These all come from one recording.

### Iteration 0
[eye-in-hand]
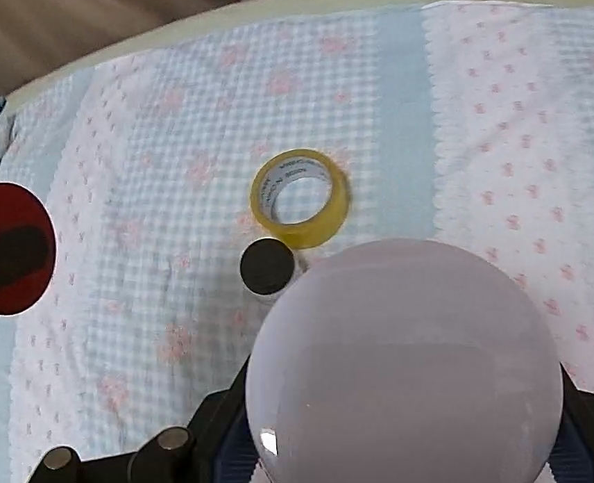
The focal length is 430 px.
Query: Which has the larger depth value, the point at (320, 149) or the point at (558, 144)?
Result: the point at (320, 149)
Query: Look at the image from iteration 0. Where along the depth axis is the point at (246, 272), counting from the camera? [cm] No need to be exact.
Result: about 39 cm

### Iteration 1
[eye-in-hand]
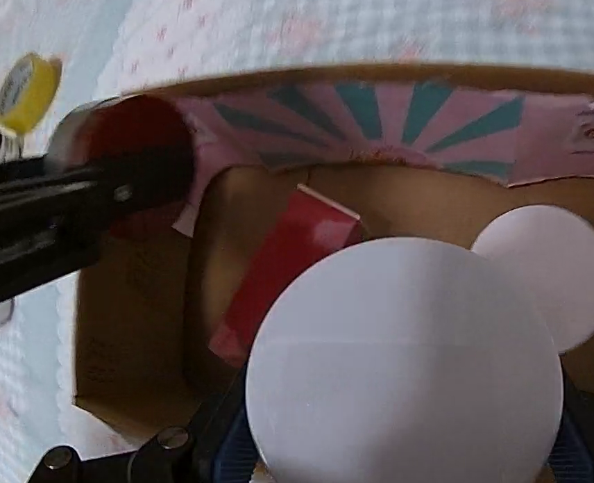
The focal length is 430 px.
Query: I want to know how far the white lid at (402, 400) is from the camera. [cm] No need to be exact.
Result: about 8 cm
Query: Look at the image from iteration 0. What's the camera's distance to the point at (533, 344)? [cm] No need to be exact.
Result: about 8 cm
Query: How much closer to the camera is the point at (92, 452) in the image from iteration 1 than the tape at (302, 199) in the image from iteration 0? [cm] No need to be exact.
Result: 15 cm
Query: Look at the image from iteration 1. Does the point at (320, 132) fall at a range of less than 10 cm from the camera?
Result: nope
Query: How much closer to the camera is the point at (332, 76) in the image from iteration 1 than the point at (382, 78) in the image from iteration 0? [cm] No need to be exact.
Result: 31 cm
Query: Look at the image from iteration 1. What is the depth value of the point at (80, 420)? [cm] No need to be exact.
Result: about 31 cm
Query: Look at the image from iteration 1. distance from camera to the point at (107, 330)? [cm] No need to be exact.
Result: about 21 cm
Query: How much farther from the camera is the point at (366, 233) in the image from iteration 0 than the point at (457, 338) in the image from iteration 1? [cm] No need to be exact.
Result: 33 cm
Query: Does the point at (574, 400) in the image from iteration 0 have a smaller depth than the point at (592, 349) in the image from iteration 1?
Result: yep
